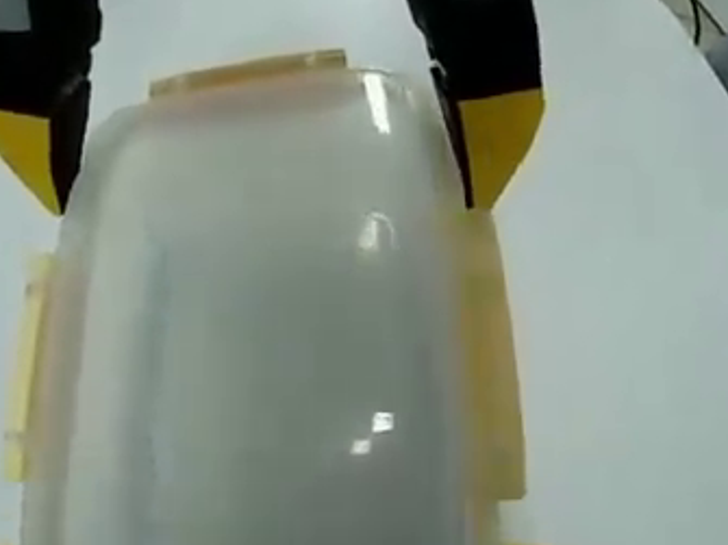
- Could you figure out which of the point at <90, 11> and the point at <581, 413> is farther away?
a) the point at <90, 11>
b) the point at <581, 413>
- b)
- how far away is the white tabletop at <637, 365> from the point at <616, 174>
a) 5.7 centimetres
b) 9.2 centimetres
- b)
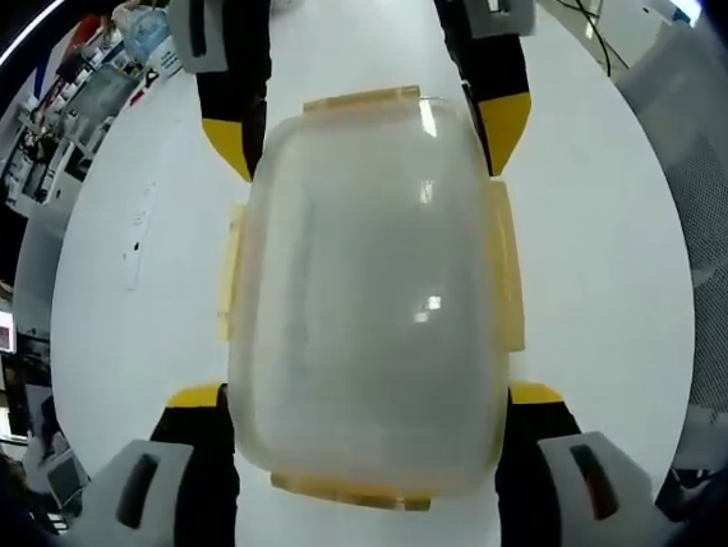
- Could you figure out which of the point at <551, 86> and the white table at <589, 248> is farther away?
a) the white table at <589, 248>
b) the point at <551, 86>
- b)
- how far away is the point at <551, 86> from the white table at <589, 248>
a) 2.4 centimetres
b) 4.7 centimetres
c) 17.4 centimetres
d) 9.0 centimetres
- c)
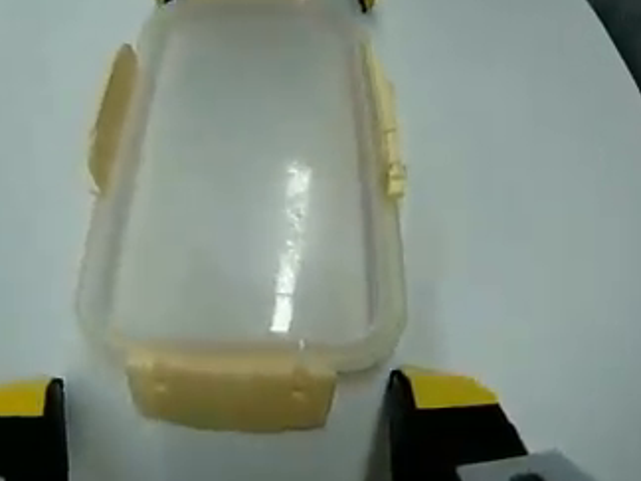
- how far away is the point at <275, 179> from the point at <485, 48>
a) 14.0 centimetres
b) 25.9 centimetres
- a)
